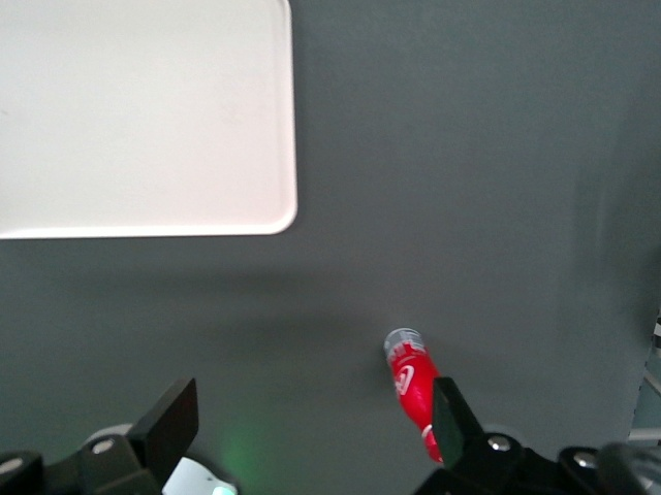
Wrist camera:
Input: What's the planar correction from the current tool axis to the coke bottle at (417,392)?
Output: 9.0 cm to the right and 11.9 cm down, then it's aligned.
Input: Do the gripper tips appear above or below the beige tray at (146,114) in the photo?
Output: In the photo, the gripper tips are below the beige tray at (146,114).
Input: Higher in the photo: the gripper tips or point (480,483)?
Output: The gripper tips are higher in the photo.
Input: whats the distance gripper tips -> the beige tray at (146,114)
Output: approx 38.3 cm
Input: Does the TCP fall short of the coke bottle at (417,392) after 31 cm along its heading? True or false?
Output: False
